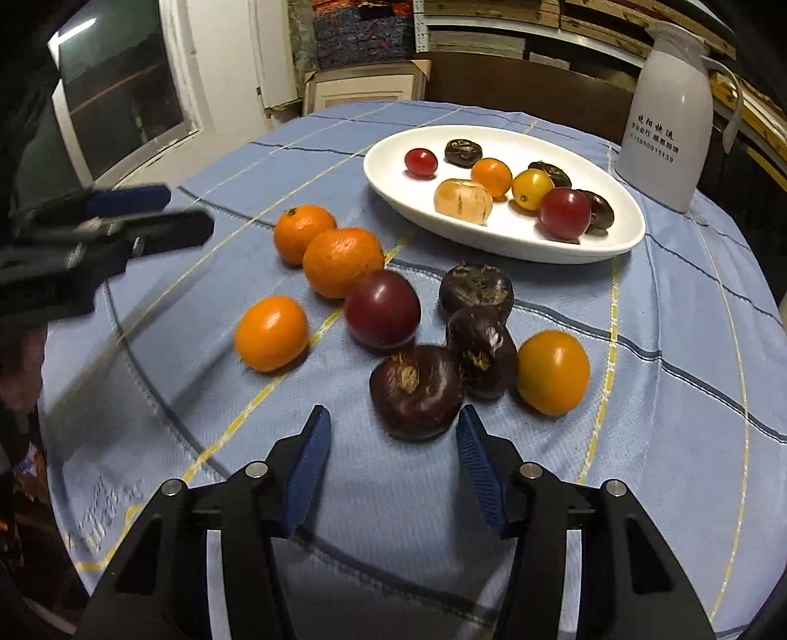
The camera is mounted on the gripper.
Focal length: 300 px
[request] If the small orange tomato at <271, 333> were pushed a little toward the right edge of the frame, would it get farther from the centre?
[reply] no
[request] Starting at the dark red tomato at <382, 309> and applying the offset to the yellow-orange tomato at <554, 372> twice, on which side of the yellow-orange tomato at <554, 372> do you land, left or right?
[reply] right
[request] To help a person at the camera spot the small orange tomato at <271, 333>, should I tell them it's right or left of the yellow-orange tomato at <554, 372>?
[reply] left
